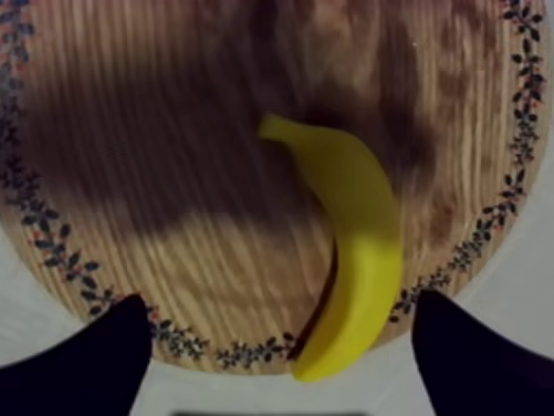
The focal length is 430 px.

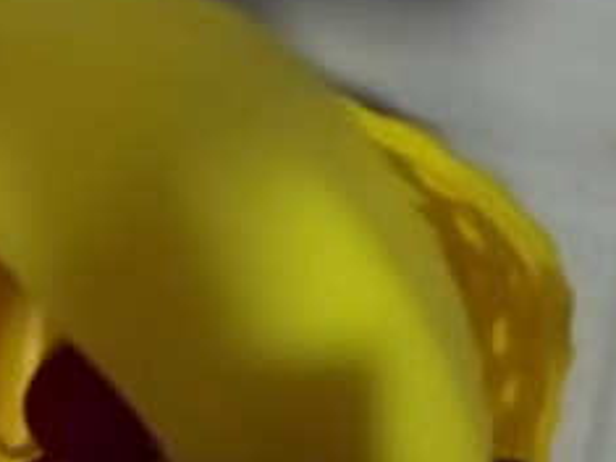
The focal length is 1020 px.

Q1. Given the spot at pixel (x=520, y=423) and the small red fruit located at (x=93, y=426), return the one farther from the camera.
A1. the small red fruit located at (x=93, y=426)

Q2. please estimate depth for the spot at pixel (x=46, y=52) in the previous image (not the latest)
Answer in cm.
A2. around 15.5 centimeters

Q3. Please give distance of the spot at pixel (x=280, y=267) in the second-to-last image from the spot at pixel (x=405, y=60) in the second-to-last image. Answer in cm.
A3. around 12.4 centimeters

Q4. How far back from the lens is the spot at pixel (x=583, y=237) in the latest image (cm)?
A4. around 35.8 centimeters

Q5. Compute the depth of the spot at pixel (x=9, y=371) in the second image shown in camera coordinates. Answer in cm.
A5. around 31.5 centimeters

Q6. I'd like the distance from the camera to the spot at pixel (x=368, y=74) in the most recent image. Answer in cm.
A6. around 34.4 centimeters

